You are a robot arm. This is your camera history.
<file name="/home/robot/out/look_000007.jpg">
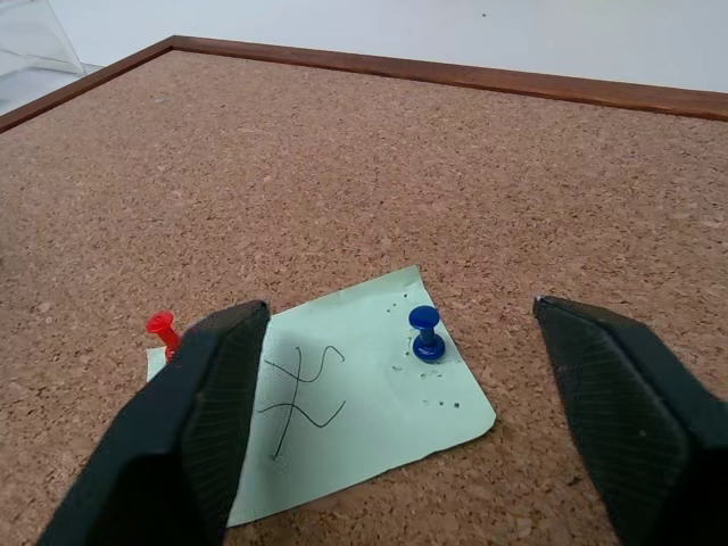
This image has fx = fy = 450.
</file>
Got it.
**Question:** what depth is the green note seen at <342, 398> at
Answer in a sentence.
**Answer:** I'd estimate 10.2 cm.

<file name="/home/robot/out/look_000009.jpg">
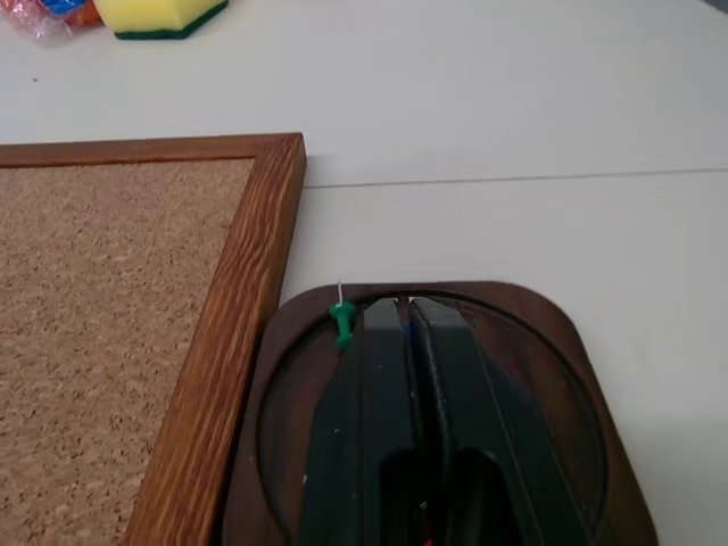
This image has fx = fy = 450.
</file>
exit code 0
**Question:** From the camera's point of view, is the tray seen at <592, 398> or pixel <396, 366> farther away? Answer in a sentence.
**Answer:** It's the tray seen at <592, 398>.

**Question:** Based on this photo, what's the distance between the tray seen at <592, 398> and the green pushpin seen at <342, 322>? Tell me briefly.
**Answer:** Looks like 6.8 cm.

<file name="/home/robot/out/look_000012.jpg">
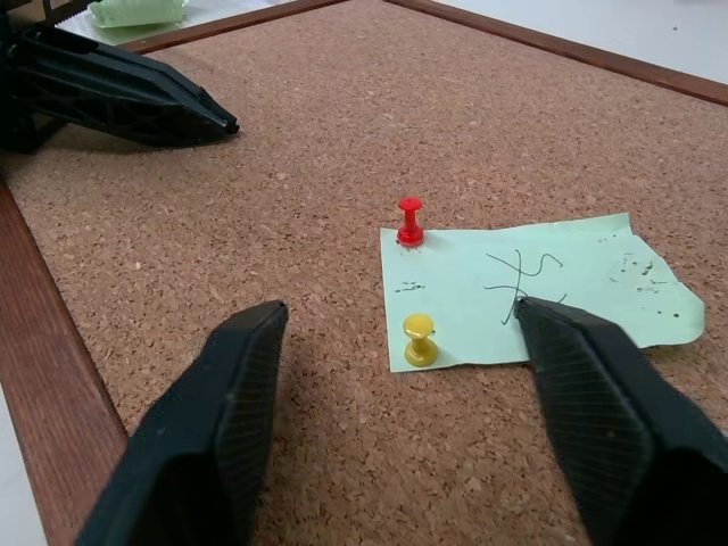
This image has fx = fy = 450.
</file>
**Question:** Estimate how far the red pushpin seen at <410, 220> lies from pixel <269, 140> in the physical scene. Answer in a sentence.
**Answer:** They're about 8.2 cm apart.

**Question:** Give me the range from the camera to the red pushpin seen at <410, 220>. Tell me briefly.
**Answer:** About 13.1 cm from the camera.

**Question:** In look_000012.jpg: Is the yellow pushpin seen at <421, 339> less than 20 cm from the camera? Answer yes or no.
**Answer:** Yes

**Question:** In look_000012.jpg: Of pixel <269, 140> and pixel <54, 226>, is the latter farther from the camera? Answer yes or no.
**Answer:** No

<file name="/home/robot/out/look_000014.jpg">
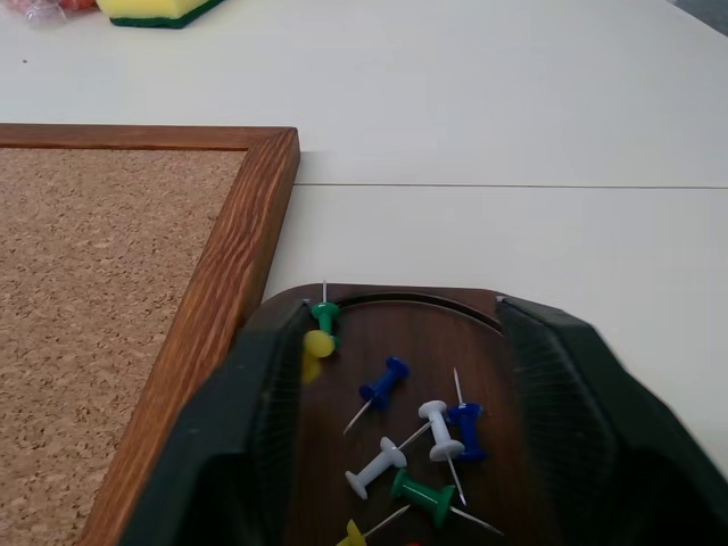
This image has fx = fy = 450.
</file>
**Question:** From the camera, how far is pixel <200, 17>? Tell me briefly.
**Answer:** Estimated at 35.6 cm.

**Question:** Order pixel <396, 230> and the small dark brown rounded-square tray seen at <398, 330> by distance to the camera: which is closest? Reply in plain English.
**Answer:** The small dark brown rounded-square tray seen at <398, 330>, I think.

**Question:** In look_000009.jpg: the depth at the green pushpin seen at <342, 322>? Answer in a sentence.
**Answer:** The depth is 13.1 cm.

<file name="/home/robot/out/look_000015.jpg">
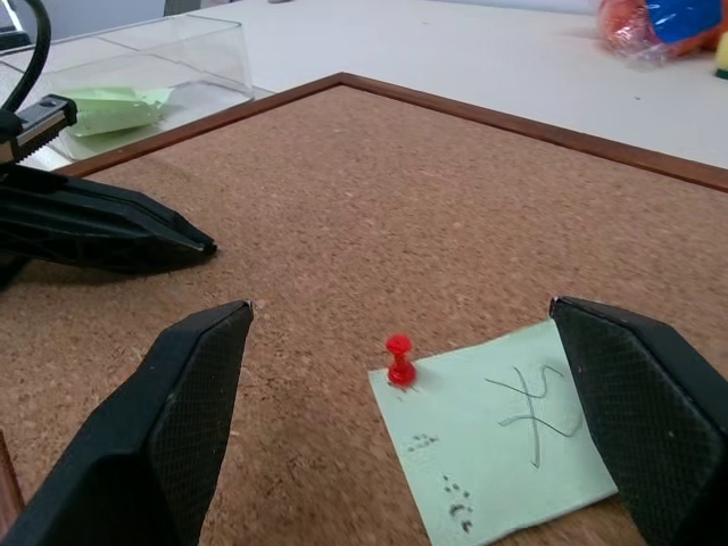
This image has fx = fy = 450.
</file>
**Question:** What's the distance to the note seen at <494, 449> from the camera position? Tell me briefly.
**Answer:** Depth: 10.8 cm.

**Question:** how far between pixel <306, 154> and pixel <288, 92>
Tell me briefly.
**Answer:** Just about 10.2 cm.

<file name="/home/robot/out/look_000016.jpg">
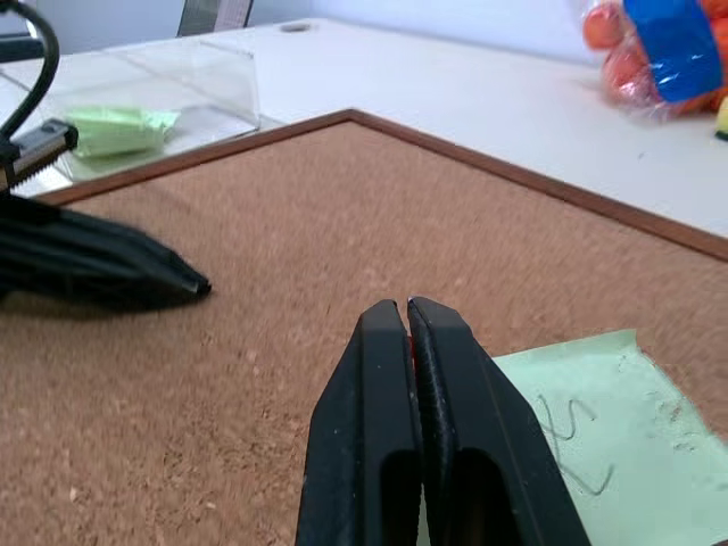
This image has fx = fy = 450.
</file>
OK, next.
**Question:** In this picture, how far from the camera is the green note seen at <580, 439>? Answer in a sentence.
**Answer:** It's about 11.3 cm away.

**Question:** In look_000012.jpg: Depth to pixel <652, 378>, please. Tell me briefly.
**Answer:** Somewhere near 6.9 cm.

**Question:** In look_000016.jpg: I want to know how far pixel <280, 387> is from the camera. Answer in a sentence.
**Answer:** That's 13.8 cm.

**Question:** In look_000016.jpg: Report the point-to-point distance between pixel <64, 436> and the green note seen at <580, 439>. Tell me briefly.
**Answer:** Estimated: 14.0 cm.

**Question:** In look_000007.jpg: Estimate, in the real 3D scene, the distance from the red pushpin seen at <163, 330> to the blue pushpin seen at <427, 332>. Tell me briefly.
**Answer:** Around 6.4 cm.

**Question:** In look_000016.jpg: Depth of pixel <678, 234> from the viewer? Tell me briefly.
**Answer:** Looks like 20.2 cm.

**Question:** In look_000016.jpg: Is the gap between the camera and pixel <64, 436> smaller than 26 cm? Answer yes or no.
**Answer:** Yes

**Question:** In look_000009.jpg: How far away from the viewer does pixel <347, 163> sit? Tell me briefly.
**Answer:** Looks like 20.7 cm.

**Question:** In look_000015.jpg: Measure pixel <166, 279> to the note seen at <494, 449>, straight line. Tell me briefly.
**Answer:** Estimated: 12.9 cm.

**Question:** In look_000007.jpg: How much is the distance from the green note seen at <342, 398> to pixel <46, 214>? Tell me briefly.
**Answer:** Best guess: 15.3 cm.

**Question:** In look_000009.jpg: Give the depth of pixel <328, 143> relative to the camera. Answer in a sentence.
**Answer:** It's about 21.9 cm away.

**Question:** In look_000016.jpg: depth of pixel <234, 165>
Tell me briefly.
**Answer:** 27.4 cm from the camera.

